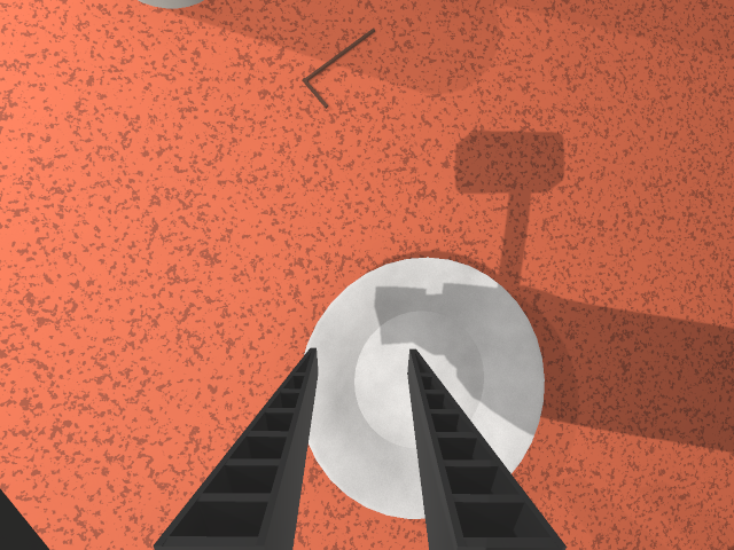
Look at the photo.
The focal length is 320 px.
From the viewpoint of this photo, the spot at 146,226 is 0.214 m away.
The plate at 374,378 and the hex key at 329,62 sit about 0.233 m from each other.
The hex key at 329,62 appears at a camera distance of 0.238 m.
